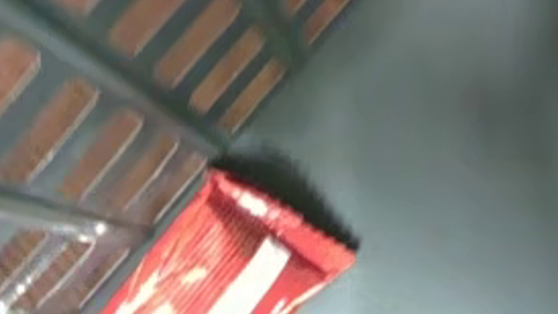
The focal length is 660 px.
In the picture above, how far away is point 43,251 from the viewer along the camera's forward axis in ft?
0.55

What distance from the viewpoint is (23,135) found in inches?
5.11

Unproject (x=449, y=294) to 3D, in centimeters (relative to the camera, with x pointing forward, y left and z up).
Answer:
(20.6, -5.1, -4.2)

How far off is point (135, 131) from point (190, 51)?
0.96 inches

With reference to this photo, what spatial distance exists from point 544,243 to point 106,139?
0.13 m

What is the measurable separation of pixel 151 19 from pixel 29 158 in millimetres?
39

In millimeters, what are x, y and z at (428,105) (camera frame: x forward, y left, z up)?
(215, -47, 17)

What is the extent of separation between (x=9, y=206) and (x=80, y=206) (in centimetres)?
2.6

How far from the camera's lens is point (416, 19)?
219mm

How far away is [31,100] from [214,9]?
50 millimetres

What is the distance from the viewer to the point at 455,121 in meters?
0.21

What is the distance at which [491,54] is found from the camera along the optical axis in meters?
0.21

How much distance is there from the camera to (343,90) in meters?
0.22

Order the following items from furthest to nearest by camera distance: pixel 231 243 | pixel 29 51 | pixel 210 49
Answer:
pixel 231 243 > pixel 210 49 > pixel 29 51

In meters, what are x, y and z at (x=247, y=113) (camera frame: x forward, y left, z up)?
(0.211, 0.010, 0.014)

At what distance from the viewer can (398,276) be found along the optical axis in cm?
20.9

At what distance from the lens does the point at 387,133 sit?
0.706ft

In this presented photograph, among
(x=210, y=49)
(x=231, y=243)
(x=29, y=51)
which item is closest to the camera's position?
(x=29, y=51)

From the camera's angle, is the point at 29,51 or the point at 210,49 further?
the point at 210,49

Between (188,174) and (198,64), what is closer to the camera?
(198,64)

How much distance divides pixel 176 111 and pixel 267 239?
5.4 cm

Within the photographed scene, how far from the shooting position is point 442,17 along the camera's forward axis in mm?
218
